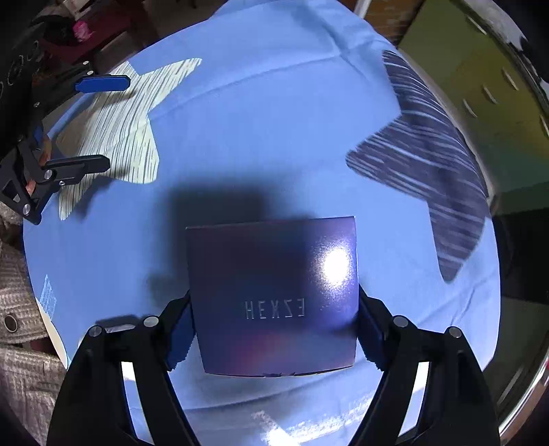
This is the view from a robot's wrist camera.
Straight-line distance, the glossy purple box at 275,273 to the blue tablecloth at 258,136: 10.5 cm.
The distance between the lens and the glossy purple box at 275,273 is 7.8 cm.
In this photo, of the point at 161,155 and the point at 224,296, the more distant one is the point at 161,155.
